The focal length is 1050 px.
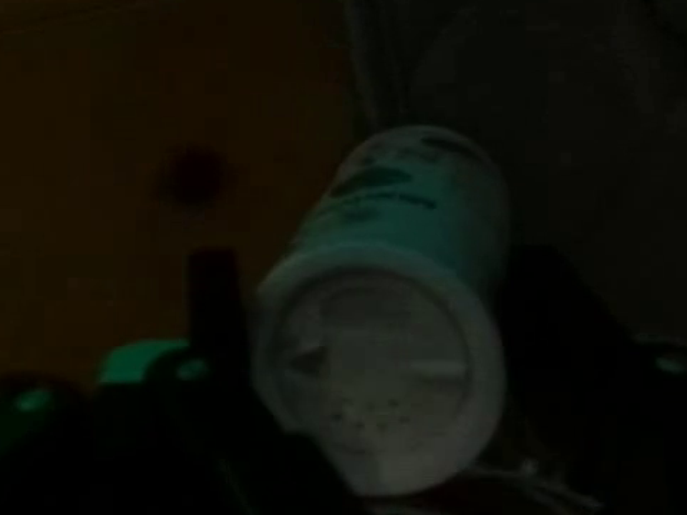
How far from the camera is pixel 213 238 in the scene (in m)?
0.250

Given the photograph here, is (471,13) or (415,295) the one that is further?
(471,13)

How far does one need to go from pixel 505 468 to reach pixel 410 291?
0.125m

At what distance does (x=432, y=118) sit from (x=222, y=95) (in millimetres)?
49

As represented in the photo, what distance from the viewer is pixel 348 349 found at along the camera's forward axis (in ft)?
0.508

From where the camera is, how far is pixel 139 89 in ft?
0.779

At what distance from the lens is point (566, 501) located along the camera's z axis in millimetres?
269

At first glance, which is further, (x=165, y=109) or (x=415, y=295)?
(x=165, y=109)

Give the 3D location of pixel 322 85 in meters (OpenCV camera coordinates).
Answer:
(-0.005, -0.040, 0.243)

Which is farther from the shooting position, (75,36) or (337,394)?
(75,36)

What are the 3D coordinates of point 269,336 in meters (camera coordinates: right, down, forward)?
(-0.011, 0.011, 0.153)

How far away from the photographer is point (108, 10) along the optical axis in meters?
0.232

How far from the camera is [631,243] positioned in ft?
0.845

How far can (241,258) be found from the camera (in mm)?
252

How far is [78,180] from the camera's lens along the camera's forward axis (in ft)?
0.792

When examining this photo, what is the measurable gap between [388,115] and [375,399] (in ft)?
0.335

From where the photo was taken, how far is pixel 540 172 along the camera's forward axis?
250 millimetres

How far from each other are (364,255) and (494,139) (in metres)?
0.106

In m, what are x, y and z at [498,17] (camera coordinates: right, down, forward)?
(0.034, -0.054, 0.239)

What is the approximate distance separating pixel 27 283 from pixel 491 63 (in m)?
0.120

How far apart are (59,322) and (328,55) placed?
91 mm
